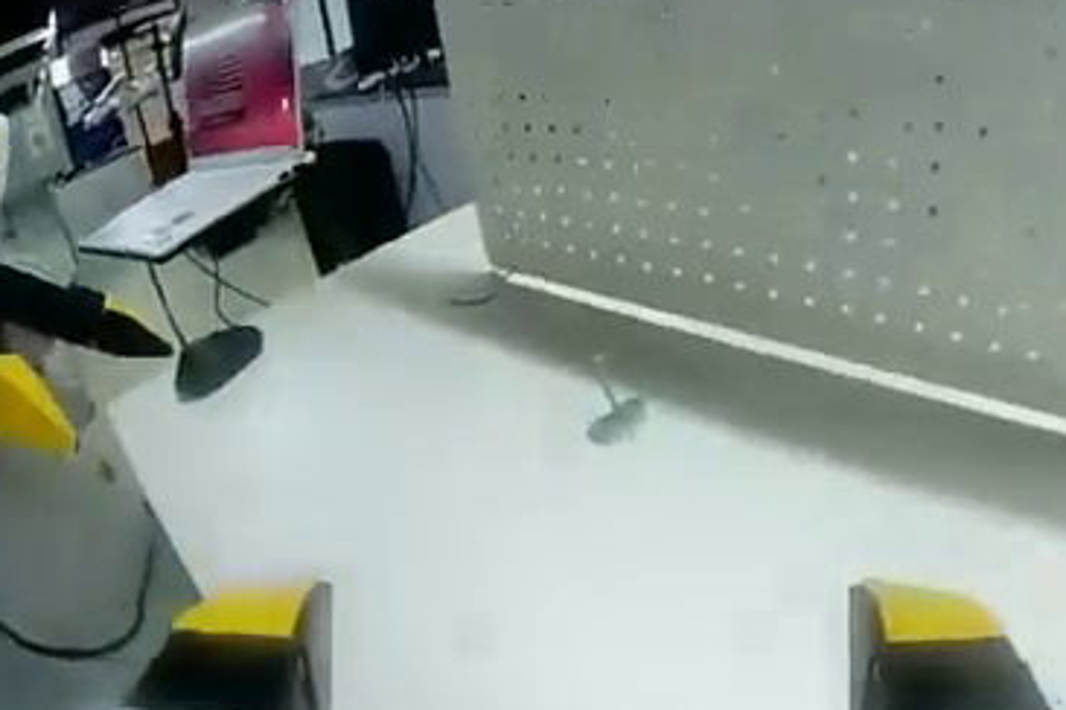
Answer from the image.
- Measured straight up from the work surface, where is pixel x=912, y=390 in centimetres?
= 0.0
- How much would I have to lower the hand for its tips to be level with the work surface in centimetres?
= 14.4
